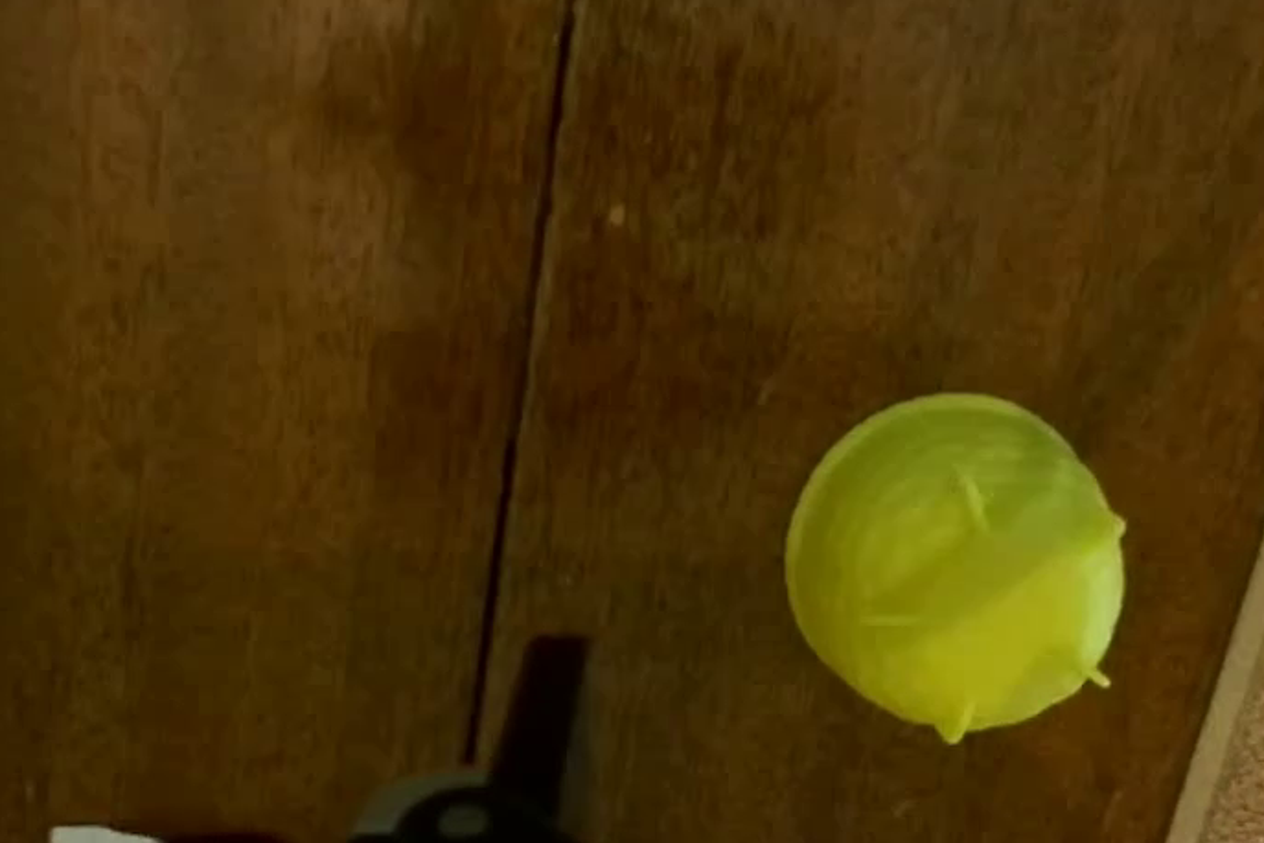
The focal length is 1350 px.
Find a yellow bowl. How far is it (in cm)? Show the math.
Position in the image: (957, 532)
Edge pixels: (889, 410), (1023, 719)
Size in the image = √((1023 - 889)² + (719 - 410)²) = 337 px
Physical size ≈ 5.7 cm
Depth = focal length · physical size / size in the image = 1350 · 5.7 / 337 = 22.8 cm
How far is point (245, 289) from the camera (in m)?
0.226
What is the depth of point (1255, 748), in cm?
27.0
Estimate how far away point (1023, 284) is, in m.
0.240
